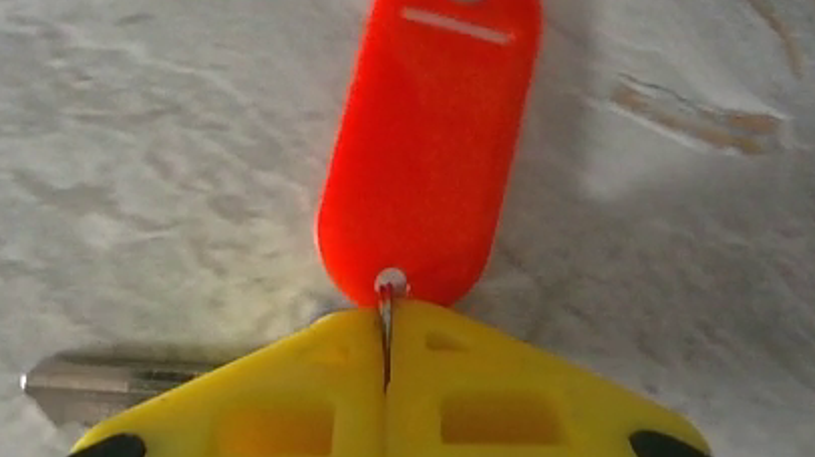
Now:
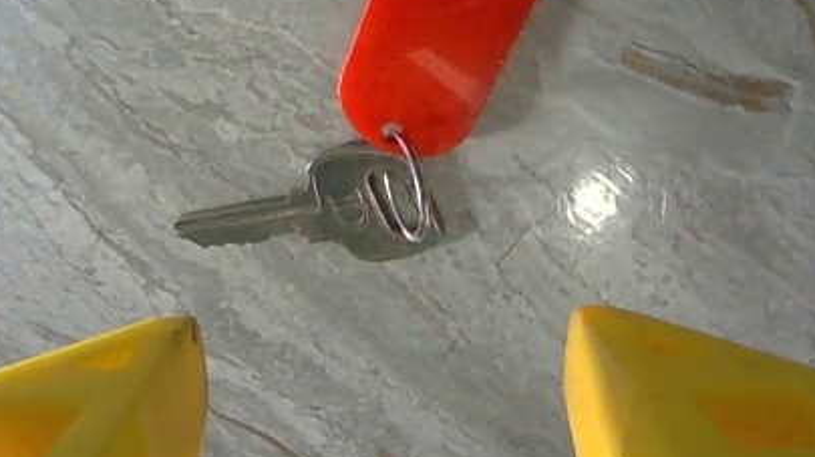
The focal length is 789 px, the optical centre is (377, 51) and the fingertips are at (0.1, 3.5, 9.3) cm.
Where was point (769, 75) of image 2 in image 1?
[757, 109]
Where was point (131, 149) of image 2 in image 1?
out of view
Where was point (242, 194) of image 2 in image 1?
[102, 342]
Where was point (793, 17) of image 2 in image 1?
[769, 40]
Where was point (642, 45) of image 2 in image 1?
[632, 78]
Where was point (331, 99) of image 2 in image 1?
[261, 172]
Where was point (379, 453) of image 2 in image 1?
out of view
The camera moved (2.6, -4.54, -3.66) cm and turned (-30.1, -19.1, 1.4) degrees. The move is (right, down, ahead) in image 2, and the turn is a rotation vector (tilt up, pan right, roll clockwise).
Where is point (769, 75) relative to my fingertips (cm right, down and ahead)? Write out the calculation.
Same point in image 1: (757, 109)
Lens distortion: small
Without the rotation = (757, 109) rotated by (30.1, 19.1, -1.4) degrees = (1250, -406)
Shift in x = 1250 - 769 = 481 px
Pixels from centre = 1250 - 377 = 873 px
Depth = (focal length * move right - pixels from centre * move ahead) / shift = (789 * 2.6 - 873 * (-3.66)) / 481 = (2051.4 - (-3195.18)) / 481 = 5246.58 / 481 = 10.9 cm
Right of the camera = (x - centre x) * depth / focal length = (769 - 377) * 10.9 / 789 = 5.4 cm
Down from the camera = (y - centre y) * depth / focal length = (75 - 51) * 10.9 / 789 = 0.3 cm
From the fingertips = (right, down, depth) - fingertips = (5.4, 0.3, 10.9) - (0.1, 3.5, 9.3) = (5.3, -3.2, 1.6) cm
Is that point where the fingertips would close? no
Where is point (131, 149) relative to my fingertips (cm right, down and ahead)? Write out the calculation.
Same point in image 1: out of view, so can't triangulate
Estimated depth ~ 14.7 cm
Right of the camera = (x - centre x) * depth / focal length = (131 - 377) * 14.7 / 789 = -4.6 cm
Down from the camera = (y - centre y) * depth / focal length = (149 - 51) * 14.7 / 789 = 1.8 cm
From the fingertips = (right, down, depth) - fingertips = (-4.6, 1.8, 14.7) - (0.1, 3.5, 9.3) = (-4.7, -1.7, 5.4) cm
Is that point where the fingertips would close? no
